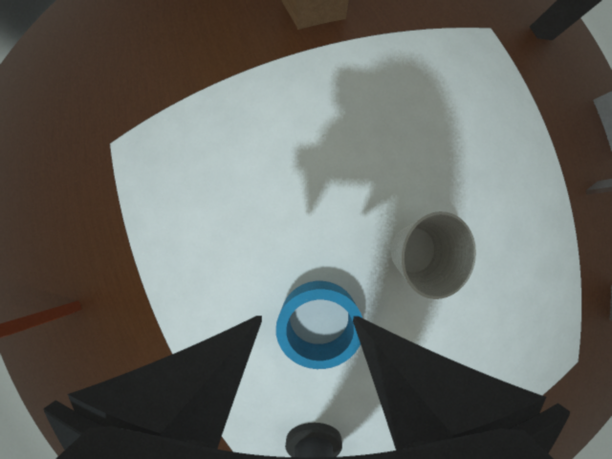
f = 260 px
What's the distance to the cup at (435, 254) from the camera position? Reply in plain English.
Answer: That's 30.9 cm.
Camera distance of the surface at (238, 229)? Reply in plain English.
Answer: Depth: 32.4 cm.
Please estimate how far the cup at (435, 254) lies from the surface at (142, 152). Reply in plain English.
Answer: Around 44.5 cm.
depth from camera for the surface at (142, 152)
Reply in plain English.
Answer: That's 32.9 cm.
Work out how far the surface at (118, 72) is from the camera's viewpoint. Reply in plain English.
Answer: 128.1 cm, roughly.
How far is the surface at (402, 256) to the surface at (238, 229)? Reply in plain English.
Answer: Roughly 20.0 cm.
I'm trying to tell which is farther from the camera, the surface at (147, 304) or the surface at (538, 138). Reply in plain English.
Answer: That would be the surface at (147, 304).
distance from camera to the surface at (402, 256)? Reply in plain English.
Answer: Approximately 24.0 cm.
